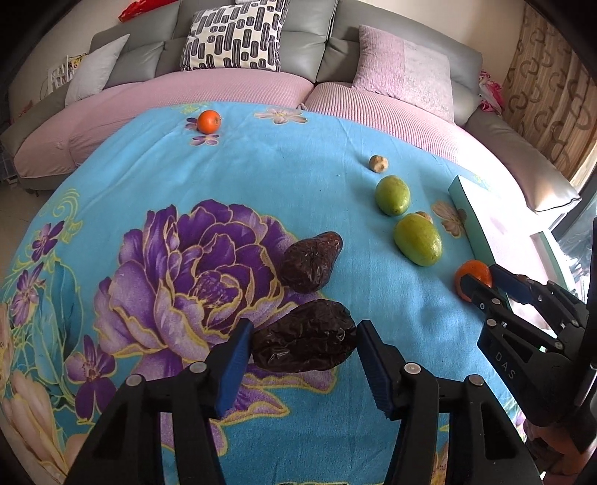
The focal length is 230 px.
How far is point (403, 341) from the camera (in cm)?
14.7
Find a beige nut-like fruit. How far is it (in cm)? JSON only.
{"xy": [378, 164], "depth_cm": 25.9}
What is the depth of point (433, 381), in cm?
6.4
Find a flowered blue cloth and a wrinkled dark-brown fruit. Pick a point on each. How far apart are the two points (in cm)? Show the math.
Flowered blue cloth: at (162, 243), depth ≈ 15.5 cm
Wrinkled dark-brown fruit: at (316, 337), depth ≈ 10.4 cm
Offset across the image ≈ 12.6 cm
Depth offset = 15.5 − 10.4 = 5.1 cm
Distance = √(offset across the image² + depth offset²) = √(12.6² + 5.1²) = 13.6 cm
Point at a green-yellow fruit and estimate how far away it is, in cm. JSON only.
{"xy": [417, 238], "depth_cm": 17.5}
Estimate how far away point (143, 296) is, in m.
0.129
